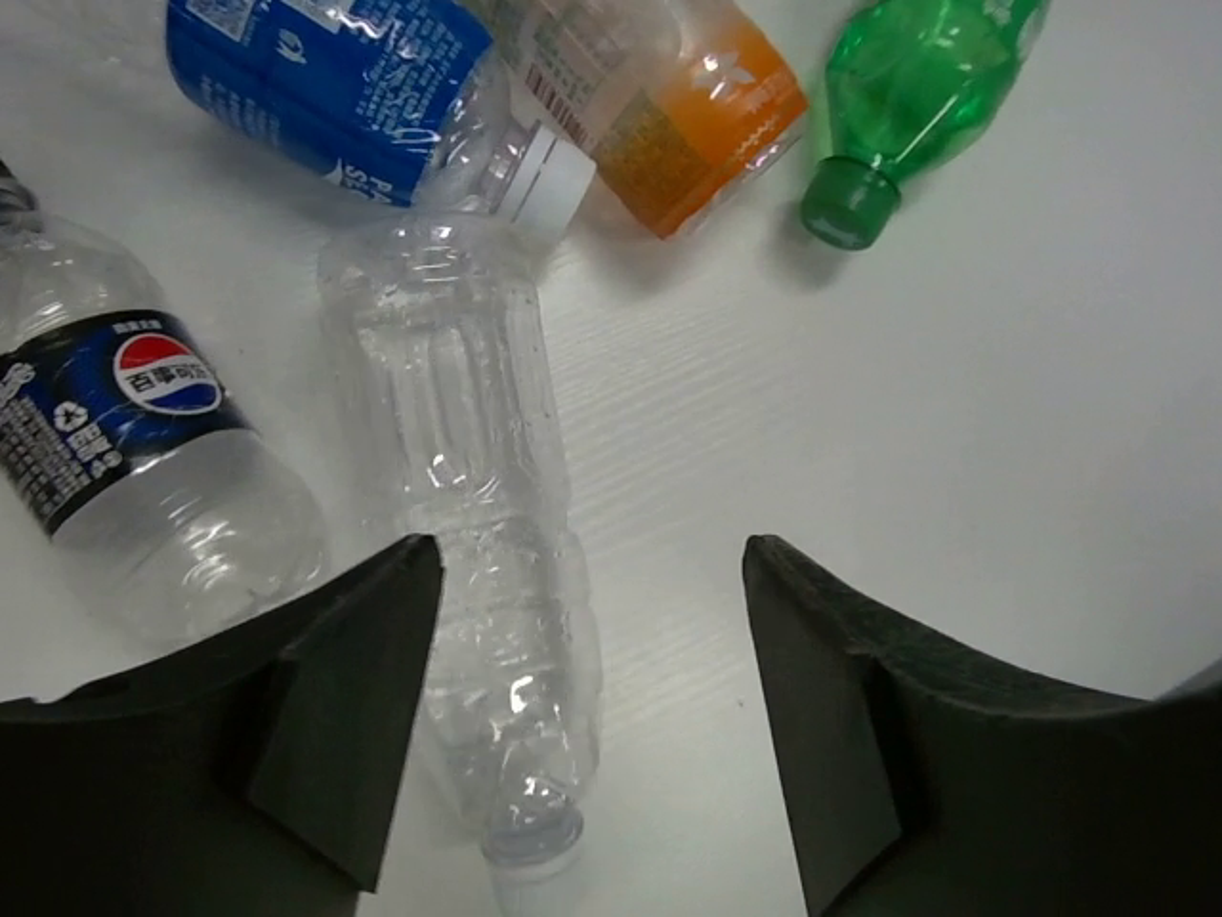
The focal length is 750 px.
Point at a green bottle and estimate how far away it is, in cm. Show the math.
Position in the image: (917, 86)
Edges: (825, 63), (973, 140)
Size in the image = √((973 − 825)² + (140 − 63)²) = 167 px
True size ≈ 5.9 cm
Depth = focal length × true size / size in the image = 750 × 5.9 / 167 = 26.5 cm
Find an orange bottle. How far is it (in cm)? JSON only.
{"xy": [678, 115], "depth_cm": 21.3}
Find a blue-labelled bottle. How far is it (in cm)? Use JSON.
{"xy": [327, 79], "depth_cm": 19.1}
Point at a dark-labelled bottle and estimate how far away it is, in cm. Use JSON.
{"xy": [134, 440], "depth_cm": 18.4}
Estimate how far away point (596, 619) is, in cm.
27.2
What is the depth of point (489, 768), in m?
0.24
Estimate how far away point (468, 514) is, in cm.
25.1
